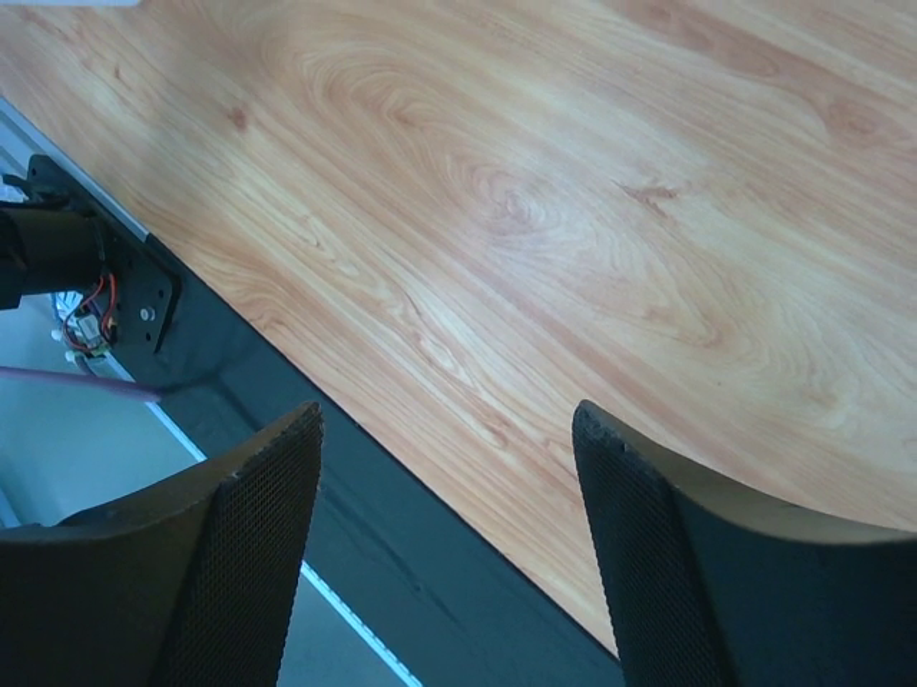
How far left or right of the fingertips is the black strip? -> 1.0 cm right.
What forward advance puts the fingertips level with the black strip? -> Approximately 0.5 cm.
